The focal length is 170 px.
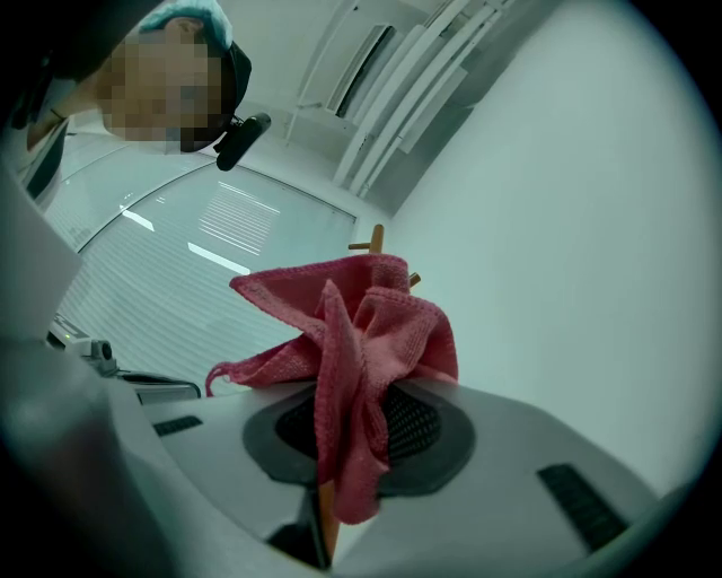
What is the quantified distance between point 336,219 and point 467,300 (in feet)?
2.502

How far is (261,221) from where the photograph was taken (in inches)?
25.94

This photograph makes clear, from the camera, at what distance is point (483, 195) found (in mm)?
473

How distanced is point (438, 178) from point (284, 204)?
2.697 ft

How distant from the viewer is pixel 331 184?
3.610ft

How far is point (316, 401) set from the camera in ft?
0.227

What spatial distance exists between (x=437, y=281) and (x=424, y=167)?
0.977 metres

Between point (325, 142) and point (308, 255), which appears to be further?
point (325, 142)

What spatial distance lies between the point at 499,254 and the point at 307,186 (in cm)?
105.2

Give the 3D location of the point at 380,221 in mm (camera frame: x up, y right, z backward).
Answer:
(444, 124, -1122)

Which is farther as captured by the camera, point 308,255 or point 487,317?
point 308,255

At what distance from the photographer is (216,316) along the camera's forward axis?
1.314ft

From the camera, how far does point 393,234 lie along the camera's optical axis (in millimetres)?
1093

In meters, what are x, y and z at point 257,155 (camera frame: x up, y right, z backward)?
(0.926, -0.738, -0.912)

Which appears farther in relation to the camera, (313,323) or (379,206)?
(379,206)

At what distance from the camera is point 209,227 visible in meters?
0.524

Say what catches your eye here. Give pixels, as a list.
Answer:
- cloth [361, 339]

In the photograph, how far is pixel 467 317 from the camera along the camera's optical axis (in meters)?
0.418
